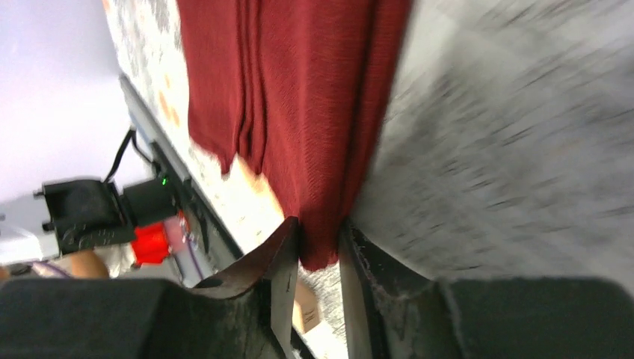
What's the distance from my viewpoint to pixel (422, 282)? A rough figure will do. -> About 7cm.
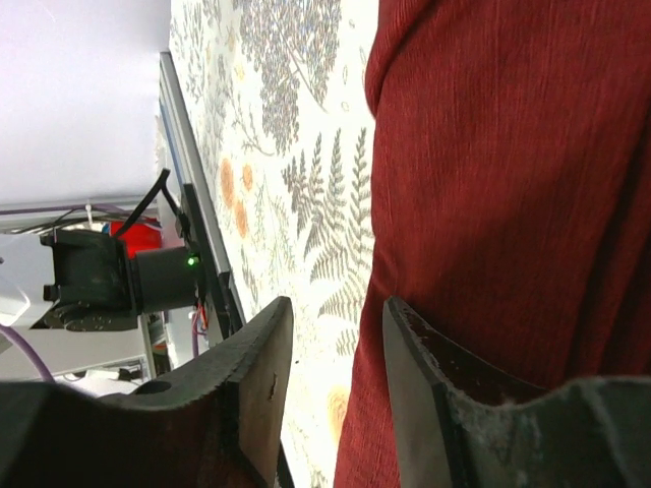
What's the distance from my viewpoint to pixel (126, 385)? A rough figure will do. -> About 260cm.
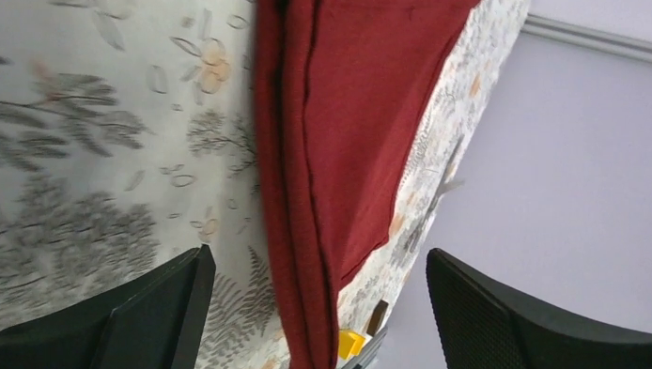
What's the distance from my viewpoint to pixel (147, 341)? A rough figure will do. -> About 9cm.
